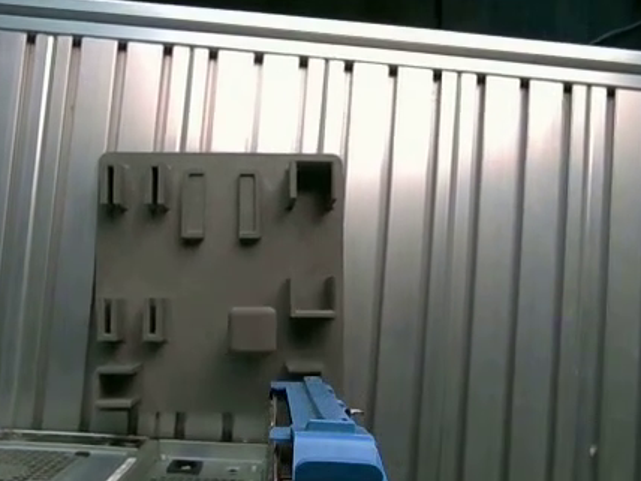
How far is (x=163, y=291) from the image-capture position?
1.591 ft

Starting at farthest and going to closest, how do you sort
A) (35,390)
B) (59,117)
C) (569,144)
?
(569,144)
(59,117)
(35,390)

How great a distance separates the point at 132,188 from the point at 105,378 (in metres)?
0.159

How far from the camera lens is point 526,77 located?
1.805ft

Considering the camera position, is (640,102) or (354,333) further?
(640,102)

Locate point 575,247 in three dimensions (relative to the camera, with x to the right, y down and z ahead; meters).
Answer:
(0.224, 0.007, 0.533)

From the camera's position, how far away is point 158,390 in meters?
0.473

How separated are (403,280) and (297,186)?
0.122m

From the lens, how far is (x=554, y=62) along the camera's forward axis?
55.6 cm

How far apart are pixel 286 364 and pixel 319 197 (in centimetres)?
14.5

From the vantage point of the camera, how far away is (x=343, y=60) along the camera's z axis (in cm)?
53.7

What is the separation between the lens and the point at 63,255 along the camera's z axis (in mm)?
489

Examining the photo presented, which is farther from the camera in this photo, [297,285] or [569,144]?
[569,144]

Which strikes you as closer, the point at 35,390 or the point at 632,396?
the point at 35,390

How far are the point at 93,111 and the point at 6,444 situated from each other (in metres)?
0.280

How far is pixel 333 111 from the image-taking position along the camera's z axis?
0.529m

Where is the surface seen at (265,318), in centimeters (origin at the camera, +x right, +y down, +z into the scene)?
(-3.3, 4.7, 35.7)

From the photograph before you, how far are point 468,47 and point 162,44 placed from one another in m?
0.270

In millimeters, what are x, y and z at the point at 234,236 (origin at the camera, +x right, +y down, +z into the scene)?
(-73, -3, 496)

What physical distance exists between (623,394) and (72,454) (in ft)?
1.499

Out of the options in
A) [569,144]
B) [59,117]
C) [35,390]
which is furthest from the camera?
[569,144]

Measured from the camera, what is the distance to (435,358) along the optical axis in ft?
1.668

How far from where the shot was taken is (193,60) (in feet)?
1.717
